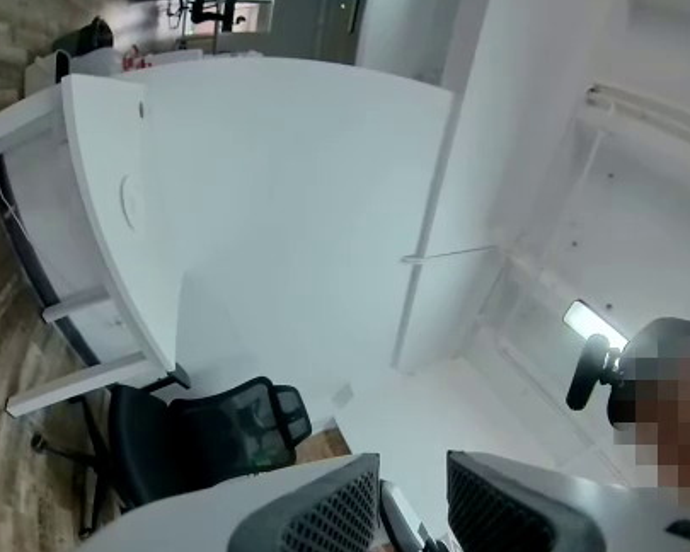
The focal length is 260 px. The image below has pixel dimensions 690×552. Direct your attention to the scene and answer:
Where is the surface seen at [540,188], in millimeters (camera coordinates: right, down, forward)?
(1598, -838, 1787)

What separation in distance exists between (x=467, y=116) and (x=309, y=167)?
930mm

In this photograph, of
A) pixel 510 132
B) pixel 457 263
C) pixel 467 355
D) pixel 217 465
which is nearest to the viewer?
pixel 217 465

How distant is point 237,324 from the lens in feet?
5.077

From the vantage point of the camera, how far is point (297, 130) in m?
1.156

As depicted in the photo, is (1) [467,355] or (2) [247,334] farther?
(1) [467,355]

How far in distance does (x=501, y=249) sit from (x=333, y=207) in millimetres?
1563

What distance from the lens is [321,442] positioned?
224.1 centimetres

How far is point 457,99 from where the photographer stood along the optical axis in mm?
1265

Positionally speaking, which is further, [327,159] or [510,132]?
[510,132]

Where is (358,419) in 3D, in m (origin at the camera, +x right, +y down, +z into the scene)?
(0.072, 1.312, 2.159)

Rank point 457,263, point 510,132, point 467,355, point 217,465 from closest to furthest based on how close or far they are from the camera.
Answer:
point 217,465, point 510,132, point 457,263, point 467,355

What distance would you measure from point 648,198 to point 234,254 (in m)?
2.807

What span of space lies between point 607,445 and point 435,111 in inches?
116.88

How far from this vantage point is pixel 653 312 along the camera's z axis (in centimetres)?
105.7

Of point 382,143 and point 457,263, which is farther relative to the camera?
point 457,263

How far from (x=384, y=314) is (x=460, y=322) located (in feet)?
3.179

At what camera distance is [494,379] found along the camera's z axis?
233.0 cm

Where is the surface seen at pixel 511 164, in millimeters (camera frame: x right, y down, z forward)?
(1146, -875, 1593)

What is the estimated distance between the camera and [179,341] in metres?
1.440

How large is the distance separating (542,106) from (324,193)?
64.72 inches

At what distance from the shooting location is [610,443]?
1146 mm

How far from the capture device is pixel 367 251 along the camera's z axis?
1638 millimetres
